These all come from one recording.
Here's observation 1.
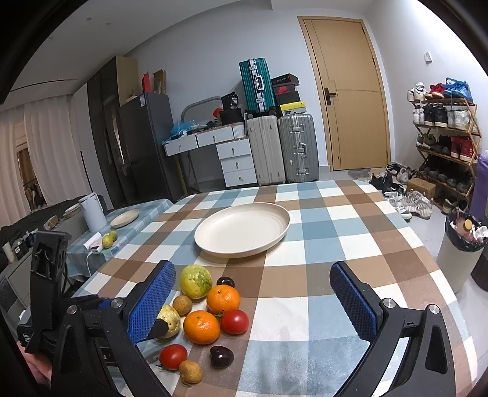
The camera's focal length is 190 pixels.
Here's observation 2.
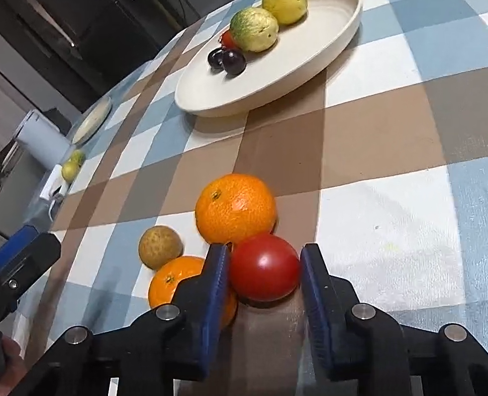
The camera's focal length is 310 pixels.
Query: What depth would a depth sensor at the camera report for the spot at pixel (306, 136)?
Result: 0.18 m.
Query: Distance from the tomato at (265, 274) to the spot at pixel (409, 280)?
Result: 0.06 m.
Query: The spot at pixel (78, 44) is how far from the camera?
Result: 1.99 m.
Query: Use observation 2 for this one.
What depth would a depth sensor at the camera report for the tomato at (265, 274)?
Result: 0.12 m.
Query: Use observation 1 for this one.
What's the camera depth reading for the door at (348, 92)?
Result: 1.74 m.
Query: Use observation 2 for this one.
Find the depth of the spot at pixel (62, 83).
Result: 2.44 m.
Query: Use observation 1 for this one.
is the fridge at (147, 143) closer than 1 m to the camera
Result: No.
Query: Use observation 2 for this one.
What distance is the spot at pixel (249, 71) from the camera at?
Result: 0.27 m.
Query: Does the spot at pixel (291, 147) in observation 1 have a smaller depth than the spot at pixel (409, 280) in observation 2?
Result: No.
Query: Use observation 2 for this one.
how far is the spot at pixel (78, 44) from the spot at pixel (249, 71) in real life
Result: 2.44 m.
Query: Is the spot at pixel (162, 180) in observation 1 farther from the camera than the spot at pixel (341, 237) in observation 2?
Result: Yes.
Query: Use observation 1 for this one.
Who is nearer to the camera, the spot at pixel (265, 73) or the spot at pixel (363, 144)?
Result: The spot at pixel (265, 73).
